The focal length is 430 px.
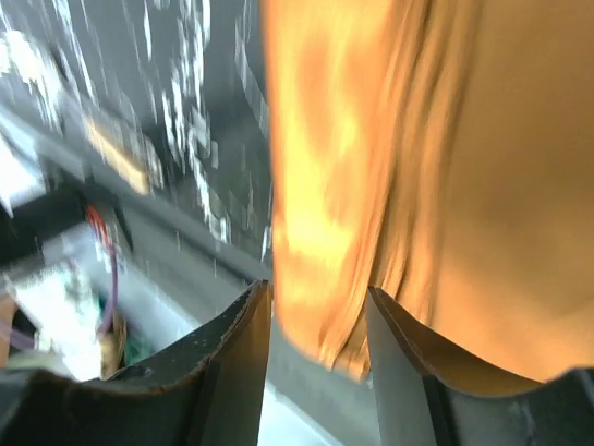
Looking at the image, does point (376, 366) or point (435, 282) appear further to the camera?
point (435, 282)

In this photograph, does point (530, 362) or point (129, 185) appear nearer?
point (530, 362)

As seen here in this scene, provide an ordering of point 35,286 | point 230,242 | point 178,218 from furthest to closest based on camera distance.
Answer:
point 35,286 → point 178,218 → point 230,242

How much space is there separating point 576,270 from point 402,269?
6.2cm

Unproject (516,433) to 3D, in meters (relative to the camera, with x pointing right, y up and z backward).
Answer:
(0.021, -0.020, -0.039)

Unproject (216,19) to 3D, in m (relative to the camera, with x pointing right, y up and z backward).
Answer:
(-0.035, 0.088, -0.188)

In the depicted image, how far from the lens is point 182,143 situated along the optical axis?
269 mm

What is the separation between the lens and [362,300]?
0.186m

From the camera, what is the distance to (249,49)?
18.3 cm

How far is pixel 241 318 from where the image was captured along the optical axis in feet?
0.350

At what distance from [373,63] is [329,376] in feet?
0.699

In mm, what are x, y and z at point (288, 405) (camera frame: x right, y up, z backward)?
(-8, -161, -372)

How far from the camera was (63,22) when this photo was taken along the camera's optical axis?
0.304 meters

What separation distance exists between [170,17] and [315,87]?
0.338ft

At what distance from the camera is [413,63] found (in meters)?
0.128

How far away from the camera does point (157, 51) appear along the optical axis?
0.773 feet

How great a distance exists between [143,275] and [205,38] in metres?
0.359

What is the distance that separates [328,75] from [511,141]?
6.3cm

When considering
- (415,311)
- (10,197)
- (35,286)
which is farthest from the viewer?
(35,286)

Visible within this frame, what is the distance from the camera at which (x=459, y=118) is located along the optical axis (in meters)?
0.128

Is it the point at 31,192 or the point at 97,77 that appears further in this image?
the point at 31,192

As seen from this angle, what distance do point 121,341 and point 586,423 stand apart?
0.799m

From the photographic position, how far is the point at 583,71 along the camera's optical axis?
100 millimetres
